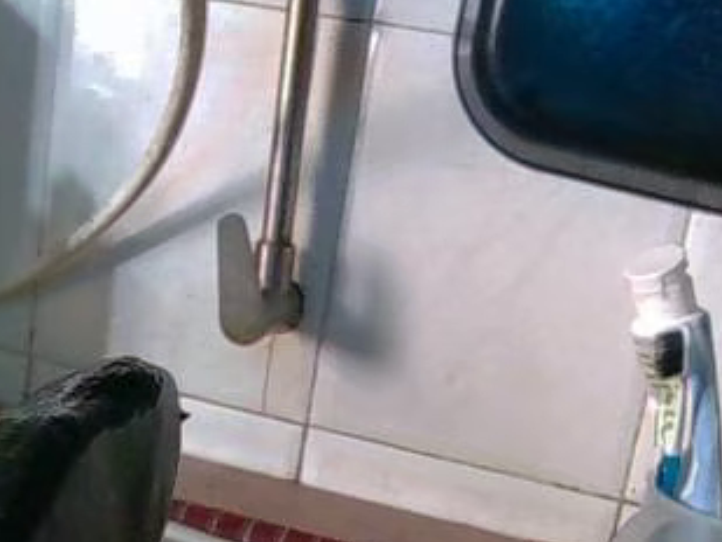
depth at the small tap at (x=288, y=99) ... 51.0 centimetres
straight-line distance the toothpaste tube at (x=674, y=494) to the point at (x=342, y=400) ... 20.9 centimetres
farther from lens, the point at (x=15, y=237) or the toothpaste tube at (x=674, y=494) ... the point at (x=15, y=237)
depth of the point at (x=508, y=127) ... 48.5 centimetres
distance from the point at (x=113, y=276) to the small tap at (x=288, y=99) ... 16.6 centimetres
nearest pick (the point at (x=655, y=346), the point at (x=342, y=400)) ... the point at (x=655, y=346)
